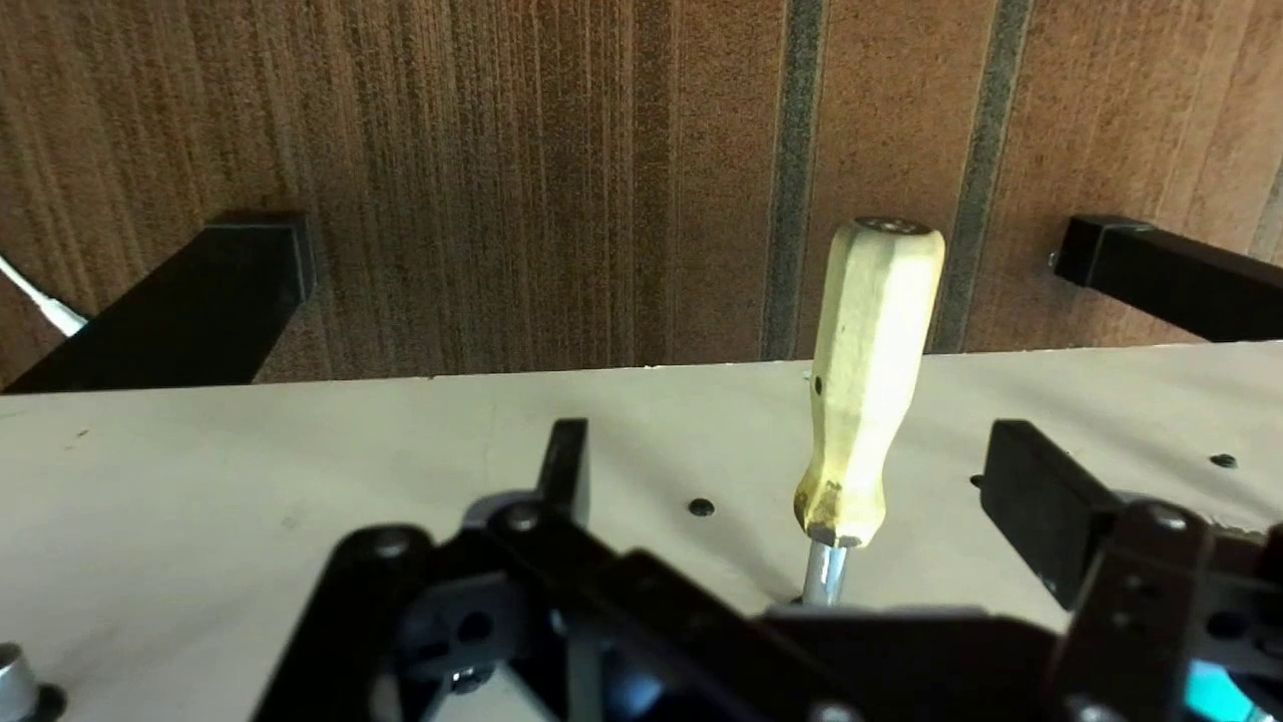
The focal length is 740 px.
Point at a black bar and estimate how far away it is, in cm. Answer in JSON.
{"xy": [188, 329], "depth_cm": 66.6}
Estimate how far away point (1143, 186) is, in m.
1.238
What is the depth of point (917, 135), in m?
1.109
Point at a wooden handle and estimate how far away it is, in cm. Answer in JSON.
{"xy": [888, 252], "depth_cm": 22.8}
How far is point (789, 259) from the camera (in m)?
1.149
